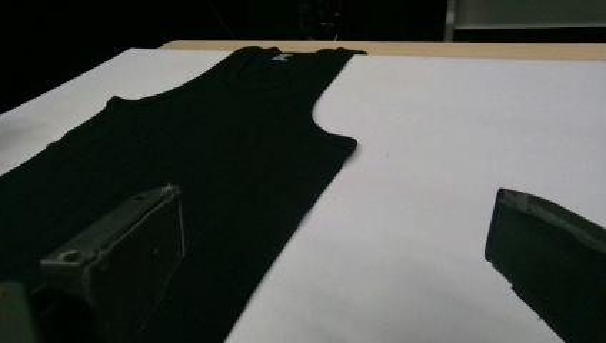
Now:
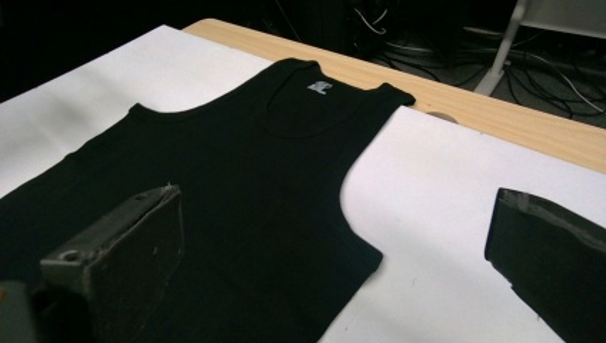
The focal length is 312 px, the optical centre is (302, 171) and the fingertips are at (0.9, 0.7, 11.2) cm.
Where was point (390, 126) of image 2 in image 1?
[348, 68]
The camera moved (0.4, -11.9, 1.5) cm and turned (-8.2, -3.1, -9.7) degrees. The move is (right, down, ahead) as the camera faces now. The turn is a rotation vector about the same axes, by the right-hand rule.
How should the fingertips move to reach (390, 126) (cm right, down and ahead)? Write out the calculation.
Same point in image 1: (348, 68)
Lens distortion: small
Without the rotation = (348, 68) rotated by (8.2, 3.1, 9.7) degrees = (391, 26)
Shift in y = 26 - 126 = -100 px
Pixels from centre = 26 - 171 = -145 px
Depth = (focal length * move down - pixels from centre * move ahead) / shift = (312 * (-11.9) - (-145) * 1.5) / (-100) = (-3712.8 - (-217.5)) / (-100) = -3495.3 / (-100) = 35.0 cm
Right of the camera = (x - centre x) * depth / focal length = (390 - 302) * 35.0 / 312 = 9.9 cm
Down from the camera = (y - centre y) * depth / focal length = (126 - 171) * 35.0 / 312 = -5.0 cm
Offset = (right, down, depth) - fingertips = (9.9, -5.0, 35.0) - (0.9, 0.7, 11.2) = (9.0, -5.7, 23.8) cm
Between the fingers? no
